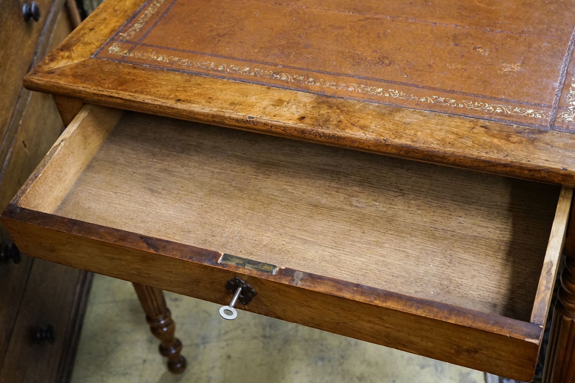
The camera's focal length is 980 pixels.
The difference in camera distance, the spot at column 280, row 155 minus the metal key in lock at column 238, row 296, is 0.20 m.
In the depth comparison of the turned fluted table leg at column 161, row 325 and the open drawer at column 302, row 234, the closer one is the open drawer.
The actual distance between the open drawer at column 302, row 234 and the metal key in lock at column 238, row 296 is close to 0.13 m.
